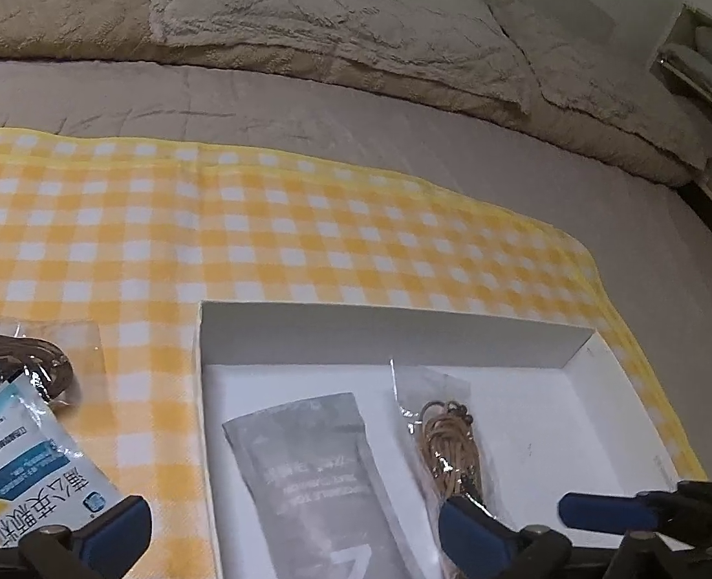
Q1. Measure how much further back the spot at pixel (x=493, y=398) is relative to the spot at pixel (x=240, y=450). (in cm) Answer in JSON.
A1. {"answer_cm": 10.8}

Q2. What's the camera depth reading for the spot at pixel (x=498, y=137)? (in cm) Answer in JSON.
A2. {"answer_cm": 83.4}

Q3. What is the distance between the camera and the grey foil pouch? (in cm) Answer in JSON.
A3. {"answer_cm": 20.9}

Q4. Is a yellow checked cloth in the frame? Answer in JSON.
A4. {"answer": true}

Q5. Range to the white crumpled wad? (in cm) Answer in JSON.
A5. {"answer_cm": null}

